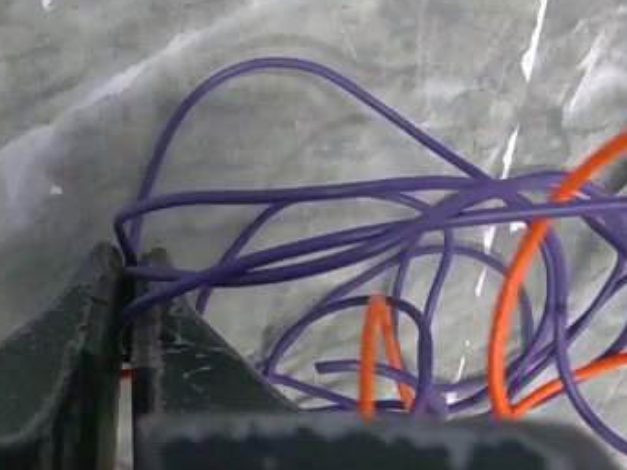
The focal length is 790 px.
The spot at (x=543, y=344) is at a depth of 20.5 centimetres.
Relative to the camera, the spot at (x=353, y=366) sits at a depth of 18.4 centimetres.
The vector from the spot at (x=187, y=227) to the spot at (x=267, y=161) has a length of 2.1 centimetres.
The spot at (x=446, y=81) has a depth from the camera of 17.6 centimetres.
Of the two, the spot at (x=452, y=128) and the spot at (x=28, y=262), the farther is the spot at (x=452, y=128).
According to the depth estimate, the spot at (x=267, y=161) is 16.0 centimetres from the camera.
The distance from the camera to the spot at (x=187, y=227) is 15.6 centimetres.
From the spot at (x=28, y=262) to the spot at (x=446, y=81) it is 9.6 centimetres.
